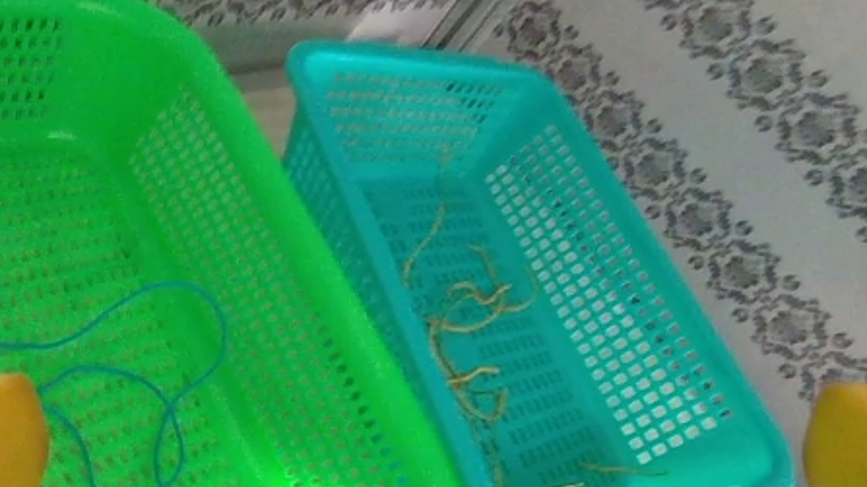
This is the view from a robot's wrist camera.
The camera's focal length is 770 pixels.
The camera sees the green basket at (276, 251) at a depth of 39.2 cm.
Taken left-right from the claw, the green basket at (276, 251) is located 7.5 cm to the left.
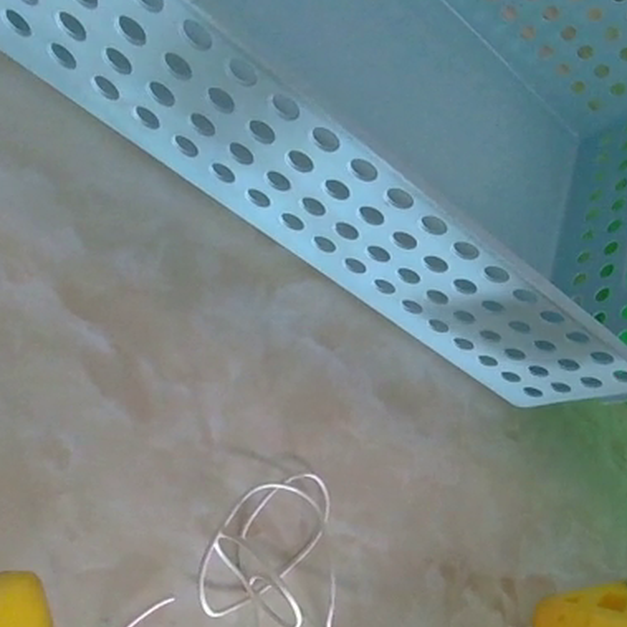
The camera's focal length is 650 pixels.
The camera sees the knot at (258, 588) at a depth of 22.7 cm.
Taken left-right from the claw, the knot at (258, 588) is located 3.4 cm to the left.
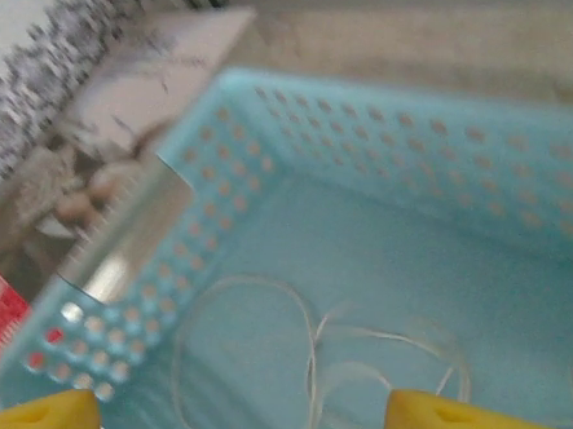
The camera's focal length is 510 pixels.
The camera sees the pale blue basket at (432, 154) at a depth of 21.5 cm.
Taken left-right from the claw, the pale blue basket at (432, 154) is located 8.2 cm to the right.
